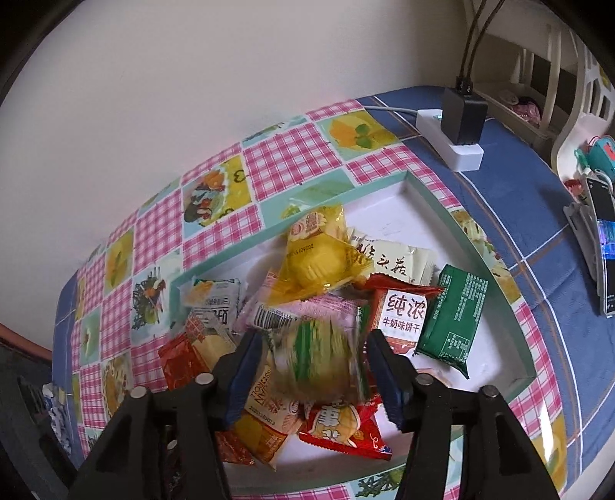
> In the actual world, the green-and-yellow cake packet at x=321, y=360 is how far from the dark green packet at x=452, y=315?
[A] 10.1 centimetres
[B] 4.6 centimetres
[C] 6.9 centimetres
A
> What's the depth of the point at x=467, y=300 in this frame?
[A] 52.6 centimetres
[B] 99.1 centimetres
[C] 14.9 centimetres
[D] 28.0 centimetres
C
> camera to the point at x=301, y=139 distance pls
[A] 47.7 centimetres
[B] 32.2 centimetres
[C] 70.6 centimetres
B
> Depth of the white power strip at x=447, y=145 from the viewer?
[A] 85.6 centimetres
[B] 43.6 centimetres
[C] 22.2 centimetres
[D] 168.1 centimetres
C
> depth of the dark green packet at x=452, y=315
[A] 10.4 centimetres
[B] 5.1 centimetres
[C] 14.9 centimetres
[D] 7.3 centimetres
C
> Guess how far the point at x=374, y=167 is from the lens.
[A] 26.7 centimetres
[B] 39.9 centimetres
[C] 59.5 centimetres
A
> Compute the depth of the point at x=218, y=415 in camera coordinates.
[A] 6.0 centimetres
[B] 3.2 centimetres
A
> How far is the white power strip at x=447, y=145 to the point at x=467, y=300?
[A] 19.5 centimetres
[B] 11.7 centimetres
A
